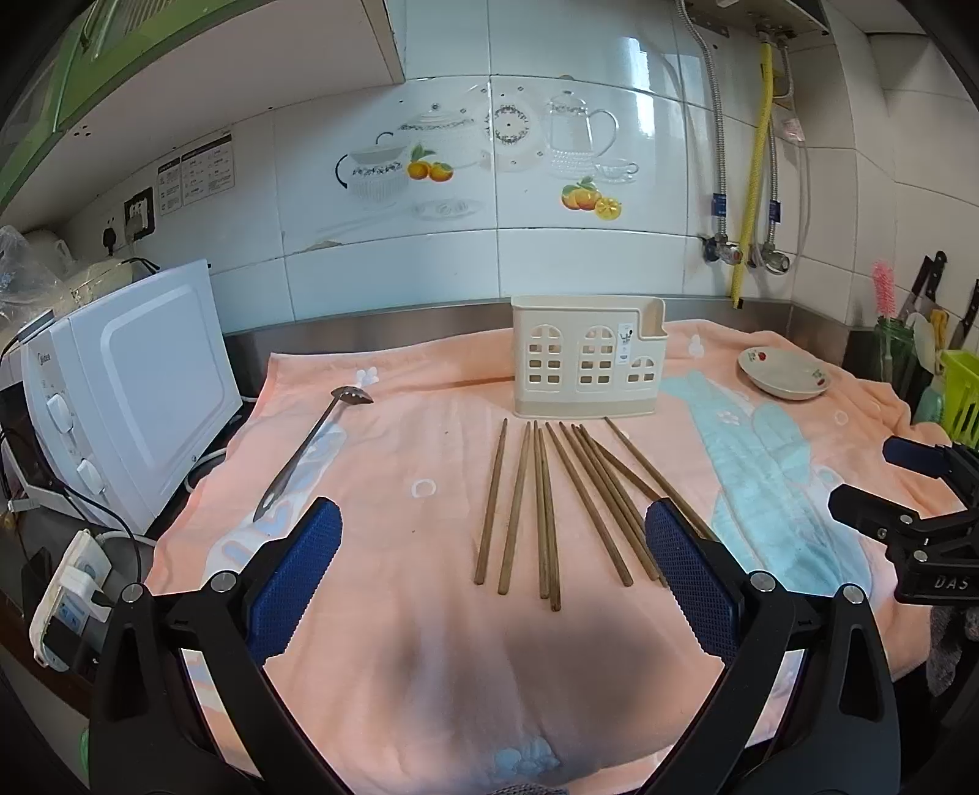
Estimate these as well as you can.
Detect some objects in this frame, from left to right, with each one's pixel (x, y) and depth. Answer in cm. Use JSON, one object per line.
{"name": "metal ladle", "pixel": [350, 395], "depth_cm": 48.2}
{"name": "pink towel", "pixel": [406, 668], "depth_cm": 19.2}
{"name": "beige plastic basket", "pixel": [590, 356], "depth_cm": 42.6}
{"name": "wooden chopstick", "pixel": [634, 524], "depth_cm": 29.4}
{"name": "yellow gas hose", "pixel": [749, 216], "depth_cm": 50.2}
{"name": "white plate", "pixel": [784, 374], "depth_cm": 52.0}

